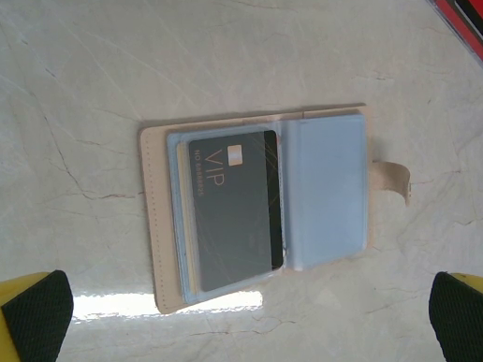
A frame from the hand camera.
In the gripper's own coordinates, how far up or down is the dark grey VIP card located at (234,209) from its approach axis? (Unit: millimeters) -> 47 mm down
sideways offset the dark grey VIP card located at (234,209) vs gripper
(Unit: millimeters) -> 8 mm left
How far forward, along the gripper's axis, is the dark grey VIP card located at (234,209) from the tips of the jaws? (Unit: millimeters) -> 105 mm
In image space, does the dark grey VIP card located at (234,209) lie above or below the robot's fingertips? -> above
